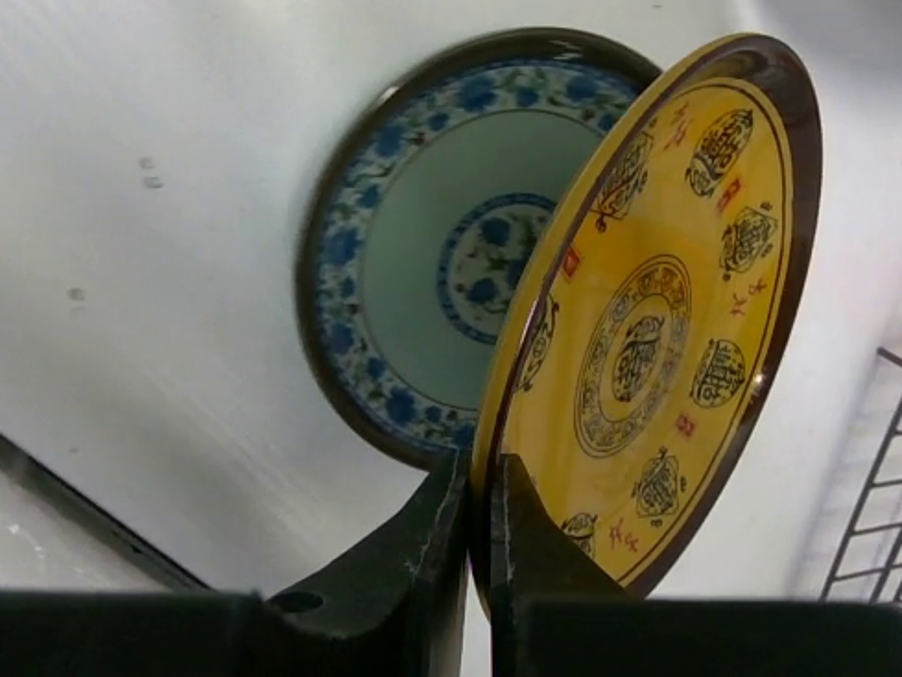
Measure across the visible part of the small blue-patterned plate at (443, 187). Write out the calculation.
True size ≈ 13.4 cm
Edge pixels: (342, 416), (539, 29)
Size in pixels = √((539 - 342)² + (416 - 29)²) = 434 px
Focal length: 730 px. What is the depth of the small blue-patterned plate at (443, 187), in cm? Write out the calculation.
Depth = focal length · true size / size in pixels = 730 · 13.4 / 434 = 22.5 cm
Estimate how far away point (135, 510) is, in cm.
23.6
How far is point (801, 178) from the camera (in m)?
0.211
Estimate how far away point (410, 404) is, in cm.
25.1
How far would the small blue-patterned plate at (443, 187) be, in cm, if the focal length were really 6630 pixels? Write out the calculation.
Depth = focal length · true size / size in pixels = 6630 · 13.4 / 434 = 204.7 cm
